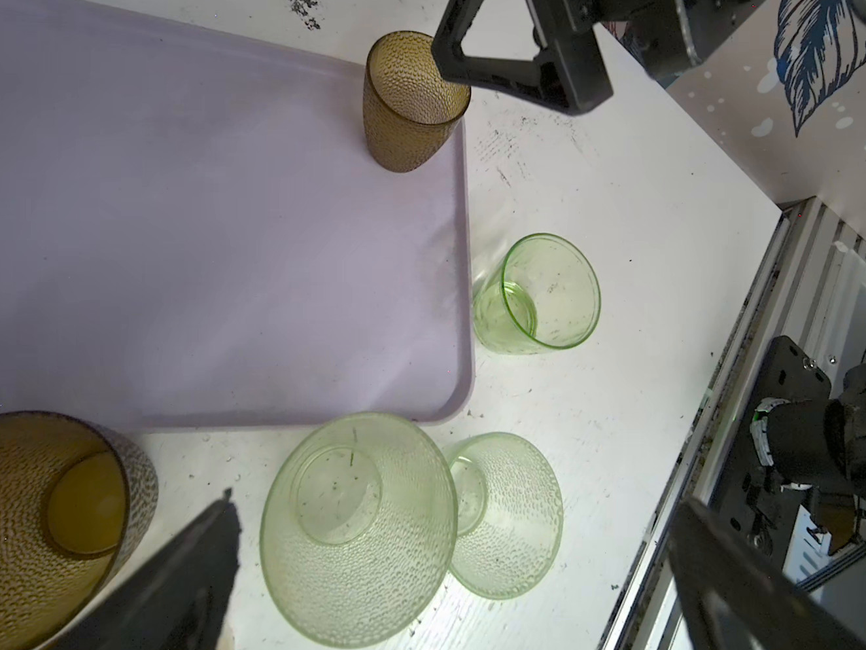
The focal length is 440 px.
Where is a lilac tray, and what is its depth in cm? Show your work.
Position in the image: (126, 239)
Opposite edges: (150, 17), (150, 427)
Size in pixels = 427 - 17 = 410 px
Actual size ~ 28.0 cm
Distance from the camera = focal length * actual size / size in pixels = 440 * 28.0 / 410 = 30.0 cm
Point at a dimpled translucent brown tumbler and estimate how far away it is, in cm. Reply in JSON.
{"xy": [418, 92], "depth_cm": 35.4}
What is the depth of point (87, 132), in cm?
29.5
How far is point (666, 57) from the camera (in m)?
0.122
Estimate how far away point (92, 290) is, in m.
0.268
